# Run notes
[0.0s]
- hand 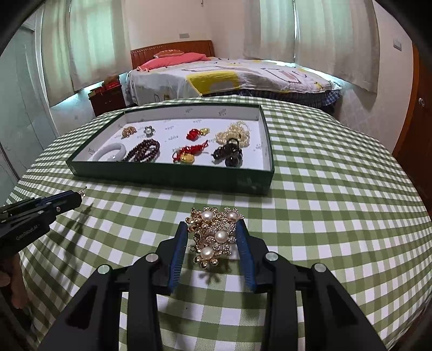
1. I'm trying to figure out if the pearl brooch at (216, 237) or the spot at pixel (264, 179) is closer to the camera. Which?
pearl brooch at (216, 237)
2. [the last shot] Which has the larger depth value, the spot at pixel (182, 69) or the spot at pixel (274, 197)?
spot at pixel (182, 69)
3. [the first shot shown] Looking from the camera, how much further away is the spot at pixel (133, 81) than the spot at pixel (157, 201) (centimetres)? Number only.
118.9
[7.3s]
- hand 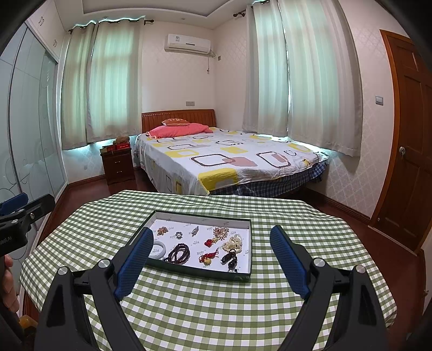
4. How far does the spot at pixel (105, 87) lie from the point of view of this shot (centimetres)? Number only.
175.4
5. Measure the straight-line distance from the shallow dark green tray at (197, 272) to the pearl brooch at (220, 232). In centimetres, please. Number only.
17.3
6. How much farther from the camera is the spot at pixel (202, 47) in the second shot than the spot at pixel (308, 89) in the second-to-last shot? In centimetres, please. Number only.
144.1
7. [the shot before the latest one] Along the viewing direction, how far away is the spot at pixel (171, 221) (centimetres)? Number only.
16.1
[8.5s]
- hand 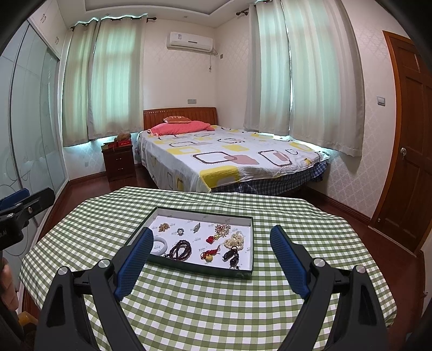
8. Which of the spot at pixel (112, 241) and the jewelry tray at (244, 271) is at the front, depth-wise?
jewelry tray at (244, 271)
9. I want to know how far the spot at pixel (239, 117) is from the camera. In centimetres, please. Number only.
248.0
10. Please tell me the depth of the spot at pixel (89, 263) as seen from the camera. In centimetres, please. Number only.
32.9
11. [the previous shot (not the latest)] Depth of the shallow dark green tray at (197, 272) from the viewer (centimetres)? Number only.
33.8
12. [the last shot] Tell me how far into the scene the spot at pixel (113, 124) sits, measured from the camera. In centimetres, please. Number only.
207.2
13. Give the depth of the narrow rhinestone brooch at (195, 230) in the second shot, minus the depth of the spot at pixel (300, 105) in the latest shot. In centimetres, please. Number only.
-96.1
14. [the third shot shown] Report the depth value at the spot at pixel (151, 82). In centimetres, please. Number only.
220.3
